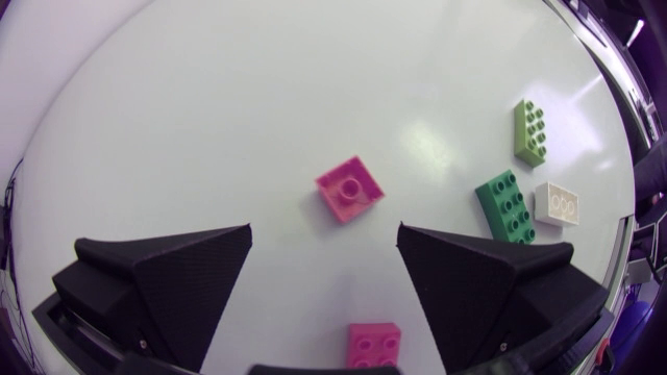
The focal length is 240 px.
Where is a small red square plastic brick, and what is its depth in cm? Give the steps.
Position in the image: (350, 192)
Opposite edges: (334, 168), (363, 211)
Size in the image = sqrt((363 - 334)^2 + (211 - 168)^2) = 52 px
Actual size ≈ 3.1 cm
Depth = focal length * actual size / size in the image = 240 * 3.1 / 52 = 14.3 cm
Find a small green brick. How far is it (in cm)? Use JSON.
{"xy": [498, 194], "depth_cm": 13.8}
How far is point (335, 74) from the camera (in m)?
0.196
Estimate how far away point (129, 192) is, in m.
0.168
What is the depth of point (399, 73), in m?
0.195
